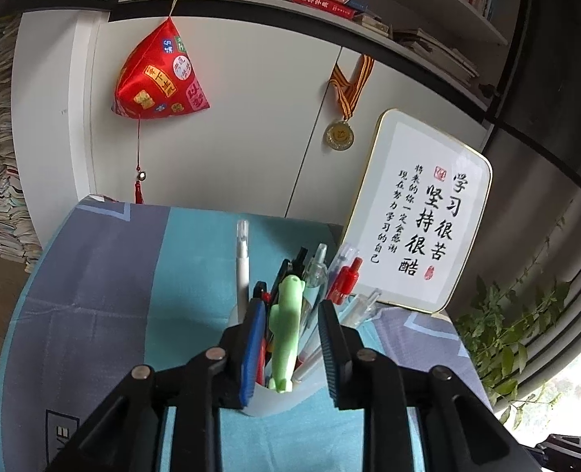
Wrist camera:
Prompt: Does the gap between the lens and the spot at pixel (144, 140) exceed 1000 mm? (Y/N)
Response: N

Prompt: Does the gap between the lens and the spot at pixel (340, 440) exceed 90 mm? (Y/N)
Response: Y

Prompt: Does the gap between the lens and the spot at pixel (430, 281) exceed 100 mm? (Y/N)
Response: Y

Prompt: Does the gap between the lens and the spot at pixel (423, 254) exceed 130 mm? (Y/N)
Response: Y

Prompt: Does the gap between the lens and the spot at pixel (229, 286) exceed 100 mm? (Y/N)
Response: Y

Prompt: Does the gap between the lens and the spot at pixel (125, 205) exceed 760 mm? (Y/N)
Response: N

